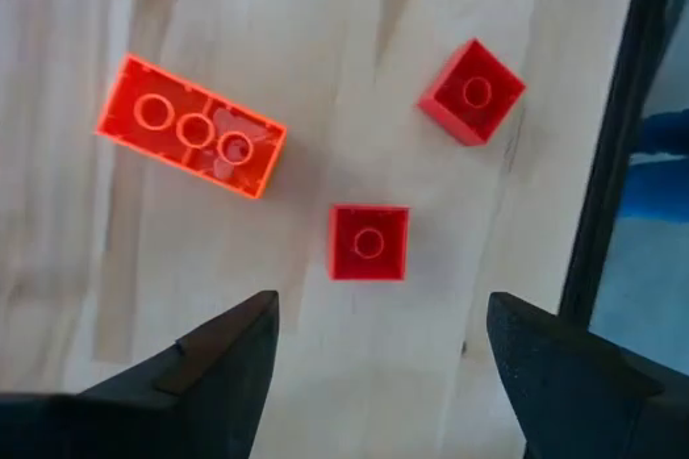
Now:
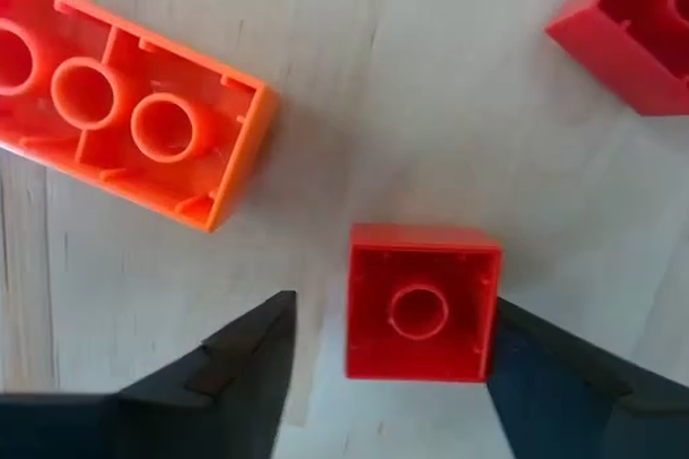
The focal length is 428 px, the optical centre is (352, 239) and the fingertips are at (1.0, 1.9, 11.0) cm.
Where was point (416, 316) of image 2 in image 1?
[367, 246]
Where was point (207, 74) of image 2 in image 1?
[256, 123]
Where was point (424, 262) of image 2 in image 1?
[370, 216]
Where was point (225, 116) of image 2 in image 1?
[266, 143]
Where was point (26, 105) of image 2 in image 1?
[157, 138]
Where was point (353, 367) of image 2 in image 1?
[336, 273]
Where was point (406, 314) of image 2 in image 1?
[362, 245]
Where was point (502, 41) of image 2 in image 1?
[396, 110]
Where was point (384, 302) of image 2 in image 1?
[351, 238]
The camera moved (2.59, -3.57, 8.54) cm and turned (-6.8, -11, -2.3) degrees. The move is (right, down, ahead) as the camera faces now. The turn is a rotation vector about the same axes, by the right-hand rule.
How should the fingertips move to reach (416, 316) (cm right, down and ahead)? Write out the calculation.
In image 1: (367, 246)
Lens distortion: small
With the camera's turn undone = (367, 246) rotated by (6.8, 11, 2.3) degrees = (452, 197)
Parallax in y = 197 - 316 = -119 px
Pixels from centre = 197 - 239 = -42 px
Depth = (focal length * move down - pixels from centre * move ahead) / parallax = (428 * (-3.57) - (-42) * 8.54) / (-119) = (-1527.96 - (-358.68)) / (-119) = -1169.28 / (-119) = 9.8 cm
Right of the camera = (x - centre x) * depth / focal length = (416 - 352) * 9.8 / 428 = 1.5 cm
Down from the camera = (y - centre y) * depth / focal length = (316 - 239) * 9.8 / 428 = 1.8 cm
Offset = (right, down, depth) - fingertips = (1.5, 1.8, 9.8) - (1.0, 1.9, 11.0) = (0.5, -0.1, -1.2) cm
Would the fingertips close on that exact spot? yes
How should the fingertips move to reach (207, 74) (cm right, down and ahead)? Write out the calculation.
In image 1: (256, 123)
Lens distortion: small
With the camera's turn undone = (256, 123) rotated by (6.8, 11, 2.3) degrees = (343, 68)
Parallax in x = 343 - 207 = 136 px
Pixels from centre = 343 - 352 = -9 px
Depth = (focal length * move right - pixels from centre * move ahead) / parallax = (428 * 2.59 - (-9) * 8.54) / 136 = (1108.52 - (-76.86)) / 136 = 1185.38 / 136 = 8.7 cm
Right of the camera = (x - centre x) * depth / focal length = (207 - 352) * 8.7 / 428 = -2.9 cm
Down from the camera = (y - centre y) * depth / focal length = (74 - 239) * 8.7 / 428 = -3.4 cm
Offset = (right, down, depth) - fingertips = (-2.9, -3.4, 8.7) - (1.0, 1.9, 11.0) = (-3.9, -5.3, -2.3) cm
Would the fingertips close on that exact spot? no
